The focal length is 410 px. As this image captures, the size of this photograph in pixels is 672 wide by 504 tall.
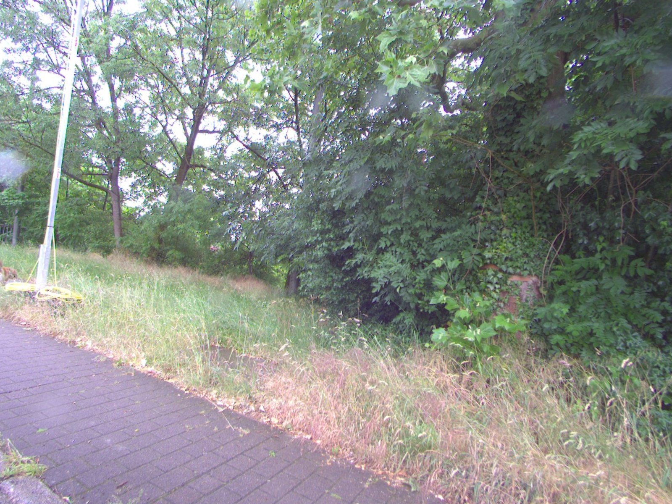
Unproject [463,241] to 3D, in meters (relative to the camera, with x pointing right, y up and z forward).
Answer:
(1.28, 0.10, 4.28)

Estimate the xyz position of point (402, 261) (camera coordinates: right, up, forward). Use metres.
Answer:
(0.72, -0.10, 4.55)

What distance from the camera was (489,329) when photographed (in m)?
3.58

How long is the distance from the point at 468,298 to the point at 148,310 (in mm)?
4624

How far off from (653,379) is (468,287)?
63.5 inches

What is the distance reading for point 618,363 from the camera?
11.3ft

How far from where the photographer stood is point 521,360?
3.91 metres

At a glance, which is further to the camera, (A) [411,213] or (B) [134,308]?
(B) [134,308]

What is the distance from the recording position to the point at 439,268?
424 centimetres

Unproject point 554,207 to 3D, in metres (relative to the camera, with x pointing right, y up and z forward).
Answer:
(2.16, 0.43, 4.27)

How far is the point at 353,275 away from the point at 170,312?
2.87m

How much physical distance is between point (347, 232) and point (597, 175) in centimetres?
292

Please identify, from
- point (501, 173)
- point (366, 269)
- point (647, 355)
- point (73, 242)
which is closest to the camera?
point (647, 355)

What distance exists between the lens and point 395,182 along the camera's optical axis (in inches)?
175

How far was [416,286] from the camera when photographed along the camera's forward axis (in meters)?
4.50

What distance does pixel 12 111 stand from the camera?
11.1m

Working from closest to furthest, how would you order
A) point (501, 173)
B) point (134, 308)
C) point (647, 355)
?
point (647, 355), point (501, 173), point (134, 308)

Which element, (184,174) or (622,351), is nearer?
(622,351)

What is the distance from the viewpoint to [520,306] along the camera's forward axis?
419 cm

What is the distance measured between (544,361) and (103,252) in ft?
50.2

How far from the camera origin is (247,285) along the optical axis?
1417 centimetres

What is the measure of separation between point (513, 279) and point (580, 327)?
0.71m

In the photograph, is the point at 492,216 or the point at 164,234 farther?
the point at 164,234
